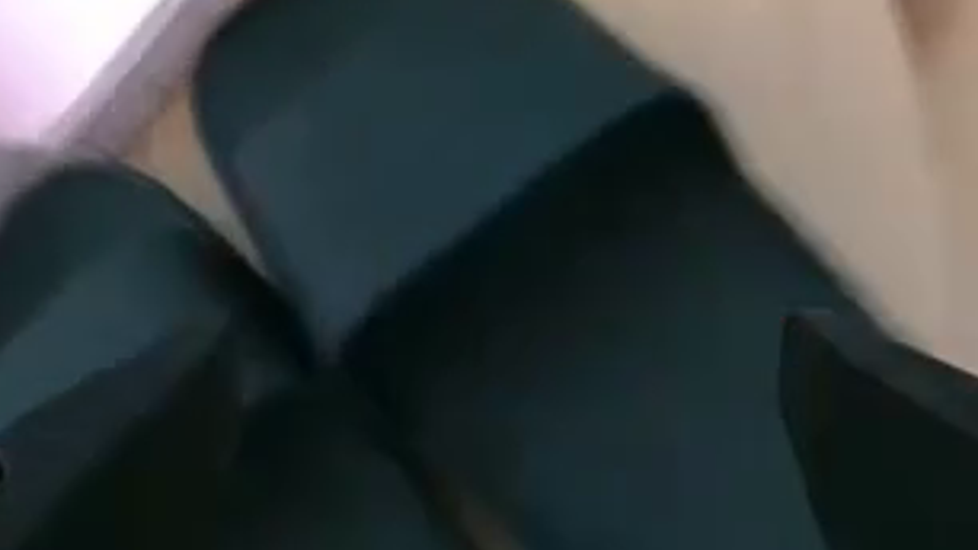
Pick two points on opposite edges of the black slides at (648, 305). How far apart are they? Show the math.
Real span ≈ 8.9 cm
Opposite edges: (463, 487), (758, 199)
Span in pixels = √((758 - 463)² + (487 - 199)²) = 412 px
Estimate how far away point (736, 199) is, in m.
0.23
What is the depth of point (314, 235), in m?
0.21
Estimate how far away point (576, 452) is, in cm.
21.2
